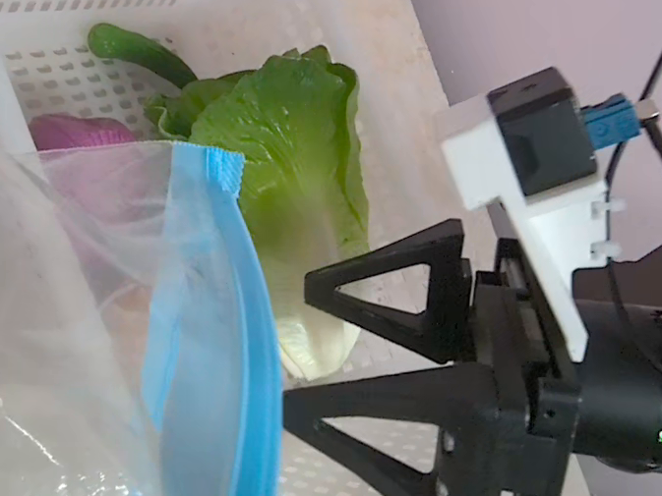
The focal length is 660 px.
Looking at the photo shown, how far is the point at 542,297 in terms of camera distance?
0.276m

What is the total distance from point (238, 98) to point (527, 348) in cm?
17.9

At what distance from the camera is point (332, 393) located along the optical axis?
0.251 meters

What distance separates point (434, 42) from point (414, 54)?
11.3 cm

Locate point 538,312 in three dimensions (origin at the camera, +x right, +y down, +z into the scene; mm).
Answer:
(75, 22, 269)

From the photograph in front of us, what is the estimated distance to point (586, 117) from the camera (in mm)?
233

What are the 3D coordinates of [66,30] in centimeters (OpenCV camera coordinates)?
(-16.3, -12.5, 37.5)

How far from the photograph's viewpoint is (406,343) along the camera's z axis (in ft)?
1.115

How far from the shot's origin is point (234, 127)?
0.334 m

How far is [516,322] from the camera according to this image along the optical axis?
0.866 feet

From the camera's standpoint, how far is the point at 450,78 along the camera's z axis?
0.846 metres

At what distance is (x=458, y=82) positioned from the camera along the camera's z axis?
2.751 feet

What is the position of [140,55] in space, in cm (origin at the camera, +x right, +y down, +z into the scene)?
(-12.5, -11.7, 40.5)

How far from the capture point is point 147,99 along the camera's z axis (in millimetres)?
415
